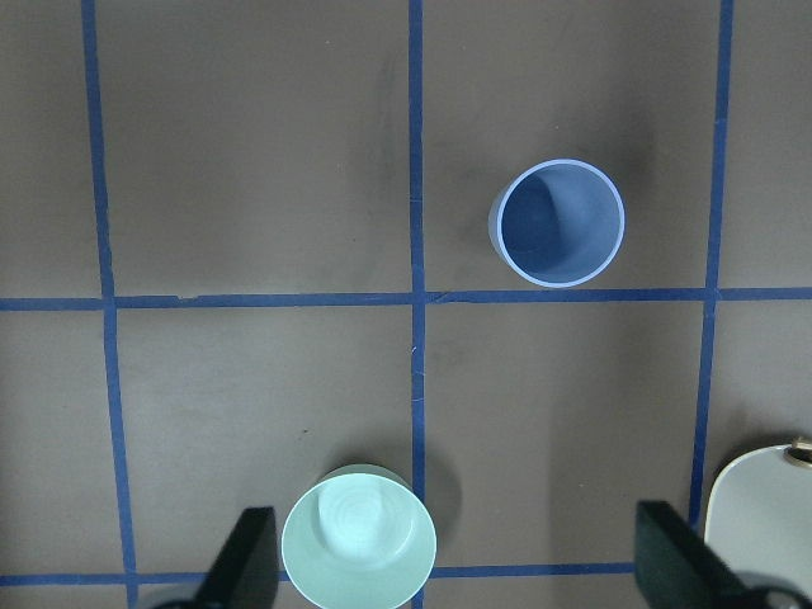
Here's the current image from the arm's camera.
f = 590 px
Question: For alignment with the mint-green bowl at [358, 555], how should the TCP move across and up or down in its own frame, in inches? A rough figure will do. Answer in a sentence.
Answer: The sideways and vertical offset from the gripper's axis to the mint-green bowl at [358, 555] is 2 in to the left and 7 in down.

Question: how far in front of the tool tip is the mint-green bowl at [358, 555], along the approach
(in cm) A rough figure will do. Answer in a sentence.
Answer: The gripper's remaining advance to be level with the mint-green bowl at [358, 555] is 32 cm.

